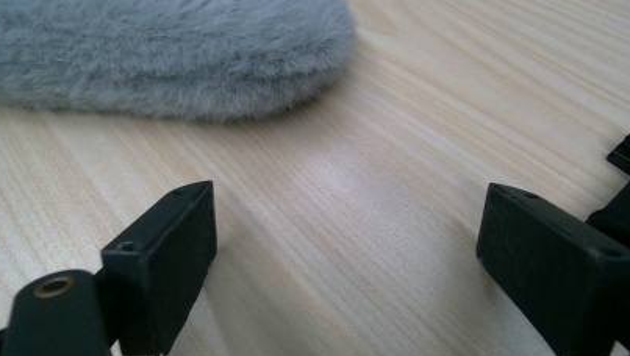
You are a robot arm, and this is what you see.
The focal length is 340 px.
How far back from the lens is the surface at [229, 174]?
(A) 22 centimetres
(B) 12 centimetres
(C) 40 centimetres
(D) 6 centimetres
B
Check whether the distance from the camera to the surface at [139, 181] exceeds 20 centimetres.
(A) No
(B) Yes
A
Estimate the camera's range to the surface at [608, 225].
(A) 15 centimetres
(B) 6 centimetres
(C) 10 centimetres
C
